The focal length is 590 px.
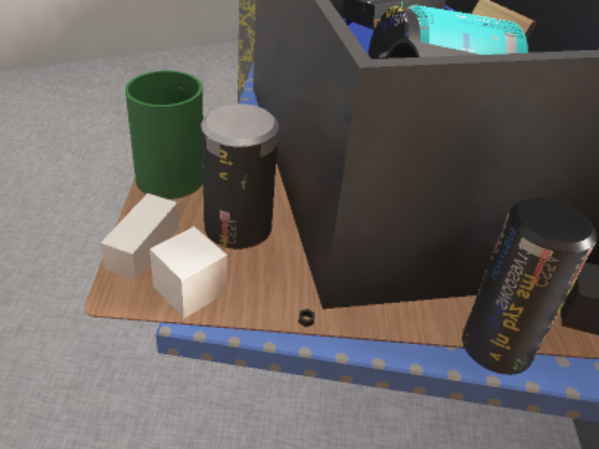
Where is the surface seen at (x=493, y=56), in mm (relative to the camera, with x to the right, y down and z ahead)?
(123, -107, 383)

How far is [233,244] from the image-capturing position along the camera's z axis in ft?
1.764

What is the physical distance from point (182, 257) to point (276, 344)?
0.103 meters

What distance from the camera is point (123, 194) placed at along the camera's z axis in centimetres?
202.1

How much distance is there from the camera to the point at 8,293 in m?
1.633

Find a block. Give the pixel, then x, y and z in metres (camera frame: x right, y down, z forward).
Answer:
(139, 235), at (-0.140, 0.010, 0.502)

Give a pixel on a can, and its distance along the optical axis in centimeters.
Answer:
(527, 284), 40.6 centimeters

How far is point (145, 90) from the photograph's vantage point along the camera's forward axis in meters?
0.581

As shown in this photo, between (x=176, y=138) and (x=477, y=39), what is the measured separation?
0.945 ft

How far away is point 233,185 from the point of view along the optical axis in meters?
0.494

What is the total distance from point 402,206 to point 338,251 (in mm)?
60

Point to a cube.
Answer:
(189,271)

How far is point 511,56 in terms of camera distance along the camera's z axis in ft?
1.263

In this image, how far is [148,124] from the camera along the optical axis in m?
0.539

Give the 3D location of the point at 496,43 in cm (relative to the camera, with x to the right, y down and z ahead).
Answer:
(17.5, -16.2, 53.9)

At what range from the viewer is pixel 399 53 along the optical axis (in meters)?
0.479
